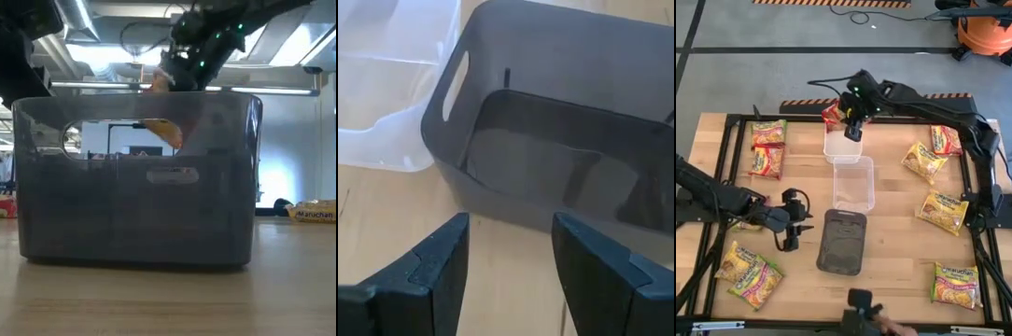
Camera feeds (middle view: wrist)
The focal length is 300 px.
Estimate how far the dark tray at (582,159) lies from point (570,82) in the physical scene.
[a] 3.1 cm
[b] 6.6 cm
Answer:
b
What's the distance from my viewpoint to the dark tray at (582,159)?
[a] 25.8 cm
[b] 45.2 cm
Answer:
a
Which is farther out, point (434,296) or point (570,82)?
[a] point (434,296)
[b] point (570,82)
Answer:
b
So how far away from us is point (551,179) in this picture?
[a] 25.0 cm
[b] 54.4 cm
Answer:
a
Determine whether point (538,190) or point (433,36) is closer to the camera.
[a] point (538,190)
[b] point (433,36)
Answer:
a
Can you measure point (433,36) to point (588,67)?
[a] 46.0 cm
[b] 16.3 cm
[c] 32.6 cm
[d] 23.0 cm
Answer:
b
